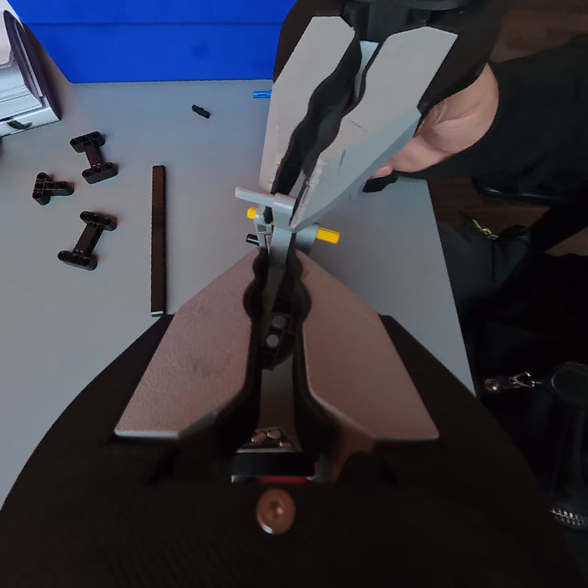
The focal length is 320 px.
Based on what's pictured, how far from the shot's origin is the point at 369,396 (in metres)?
0.073

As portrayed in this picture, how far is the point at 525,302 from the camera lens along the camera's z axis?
30.0cm

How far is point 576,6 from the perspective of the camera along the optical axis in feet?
4.978

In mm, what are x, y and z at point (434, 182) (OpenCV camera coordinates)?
(488, -393, 1152)

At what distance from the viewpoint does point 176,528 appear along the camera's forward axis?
0.158ft

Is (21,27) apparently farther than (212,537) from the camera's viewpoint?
Yes

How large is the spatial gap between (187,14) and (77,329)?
0.232 metres

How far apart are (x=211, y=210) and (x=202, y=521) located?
0.723ft

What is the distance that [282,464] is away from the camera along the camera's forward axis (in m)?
0.136

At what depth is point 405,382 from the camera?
0.077 m

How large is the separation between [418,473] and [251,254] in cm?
8.9

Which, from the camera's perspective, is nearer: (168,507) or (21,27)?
(168,507)

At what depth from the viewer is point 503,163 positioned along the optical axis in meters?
0.272

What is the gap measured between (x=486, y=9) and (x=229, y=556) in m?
0.195

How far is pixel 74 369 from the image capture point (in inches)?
7.76

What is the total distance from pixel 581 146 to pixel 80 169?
393 mm

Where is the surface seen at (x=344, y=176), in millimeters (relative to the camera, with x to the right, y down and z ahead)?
(19, -44, 122)

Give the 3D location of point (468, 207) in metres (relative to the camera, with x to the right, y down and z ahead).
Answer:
(0.591, -0.298, 1.129)

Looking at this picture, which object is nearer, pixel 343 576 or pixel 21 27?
pixel 343 576

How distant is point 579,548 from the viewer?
19.6 cm

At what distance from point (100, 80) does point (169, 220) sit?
0.149 meters
